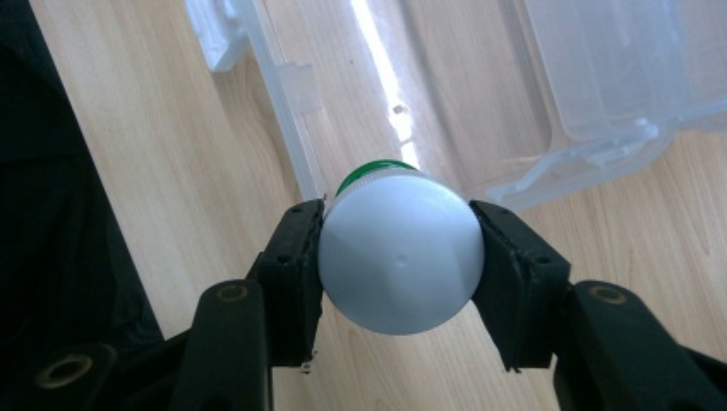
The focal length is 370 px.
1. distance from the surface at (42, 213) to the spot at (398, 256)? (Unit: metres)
0.341 meters
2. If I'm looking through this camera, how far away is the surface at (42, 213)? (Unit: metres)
0.298 meters
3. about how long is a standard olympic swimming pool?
50 metres
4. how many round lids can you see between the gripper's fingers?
there's just one.
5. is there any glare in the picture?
yes, a bright streak on the clear plastic
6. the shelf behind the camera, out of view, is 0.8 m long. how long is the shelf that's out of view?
0.8 m
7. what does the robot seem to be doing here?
it looks like it's moving a gripped item into or out of a plastic container.
